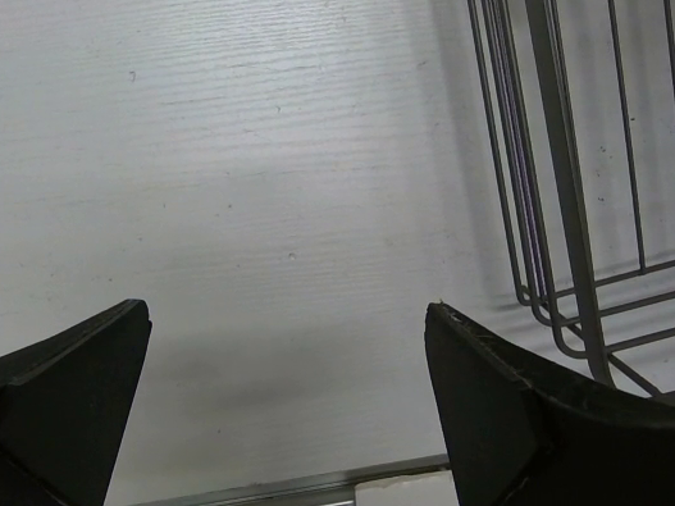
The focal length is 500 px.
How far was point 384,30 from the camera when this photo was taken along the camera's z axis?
0.870 ft

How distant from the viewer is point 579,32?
0.28 meters

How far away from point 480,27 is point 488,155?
0.07 meters

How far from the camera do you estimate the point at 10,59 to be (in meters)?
0.24

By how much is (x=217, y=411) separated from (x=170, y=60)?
7.55 inches

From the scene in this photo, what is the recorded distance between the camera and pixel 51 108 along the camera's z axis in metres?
0.24

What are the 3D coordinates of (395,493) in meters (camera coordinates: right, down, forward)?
(0.034, 0.143, 0.298)

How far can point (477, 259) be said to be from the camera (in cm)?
29.2

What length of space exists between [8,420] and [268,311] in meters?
0.20

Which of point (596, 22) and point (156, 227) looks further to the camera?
point (596, 22)

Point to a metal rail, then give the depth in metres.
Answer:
(235, 502), 0.292 metres

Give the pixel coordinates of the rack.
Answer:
[562,201]

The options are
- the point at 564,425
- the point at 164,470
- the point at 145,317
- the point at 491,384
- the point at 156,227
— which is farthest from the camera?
the point at 164,470

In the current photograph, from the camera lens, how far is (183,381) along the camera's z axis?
27.6 centimetres

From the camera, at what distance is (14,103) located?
0.24 meters

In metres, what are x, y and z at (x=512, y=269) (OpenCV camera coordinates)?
(0.100, 0.010, 0.296)

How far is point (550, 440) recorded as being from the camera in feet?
0.25

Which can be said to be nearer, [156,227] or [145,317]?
[145,317]
